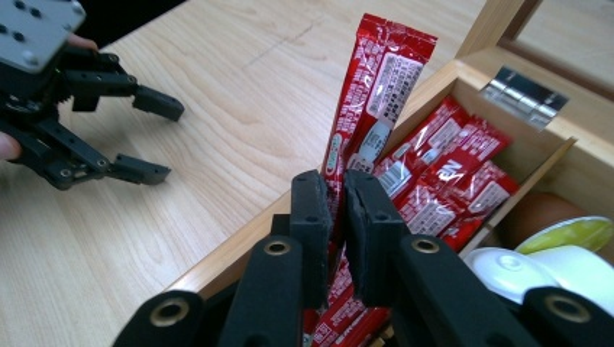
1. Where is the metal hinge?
On the edge of the wooden box
2. Compute the norm of the vector from the box at (507,22) to point (445,107). In centimetres, please. Use a full sentence.
Point (445,107) lies at a distance from the box at (507,22) of about 5.4 centimeters.
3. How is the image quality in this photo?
Fairly clear, slightly grainy
4. How much extra depth does point (90,318) have over the box at (507,22)? In centimetres, please. Use a full sentence.
How much farther point (90,318) is than the box at (507,22) from the camera: 4.3 centimeters.
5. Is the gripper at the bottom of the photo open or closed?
It is closed on a red packet.
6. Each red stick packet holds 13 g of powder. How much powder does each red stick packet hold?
Each red stick packet holds 13 g of powder.
